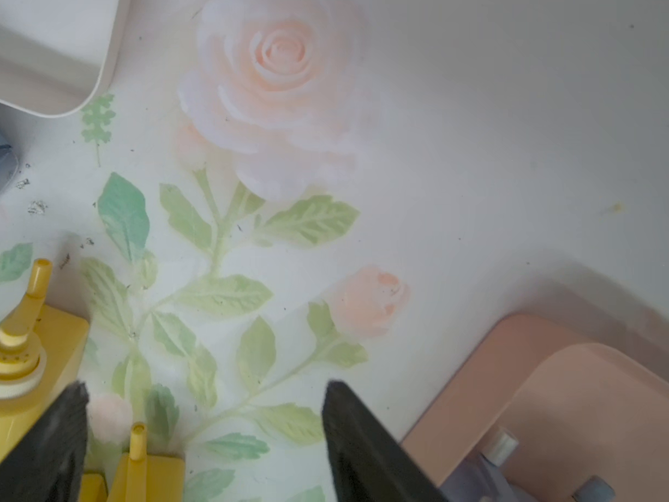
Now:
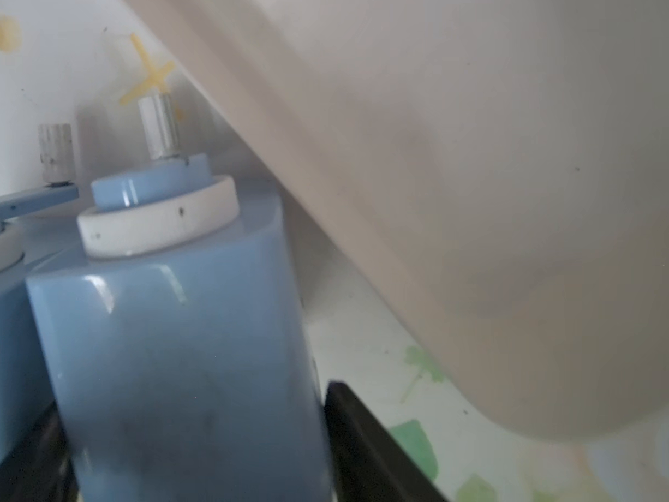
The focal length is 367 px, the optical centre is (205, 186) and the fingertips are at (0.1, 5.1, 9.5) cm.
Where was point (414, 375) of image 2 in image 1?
[95, 145]
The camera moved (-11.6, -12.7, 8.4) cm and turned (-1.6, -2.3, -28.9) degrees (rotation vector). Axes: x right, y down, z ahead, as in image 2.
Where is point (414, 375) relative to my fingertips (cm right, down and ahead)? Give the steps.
In image 1: (95, 145)
Lens distortion: small
Corrected for the turn = (95, 145) rotated by (1.6, 2.3, 28.9) degrees = (145, 91)
Shift in y = 91 − 375 = -284 px
Pixels from centre = 91 − 186 = -95 px
Depth = (focal length × move down − pixels from centre × move ahead) / shift = (367 × (-12.7) − (-95) × 8.4) / (-284) = (-4660.9 − (-798)) / (-284) = -3862.9 / (-284) = 13.6 cm
Right of the camera ≈ 7.8 cm
Down from the camera ≈ 6.5 cm
Offset = (right, down, depth) − fingertips = (7.8, 6.5, 13.6) − (0.1, 5.1, 9.5) = (7.7, 1.4, 4.1) cm
Would the fingertips close on that exact spot? no
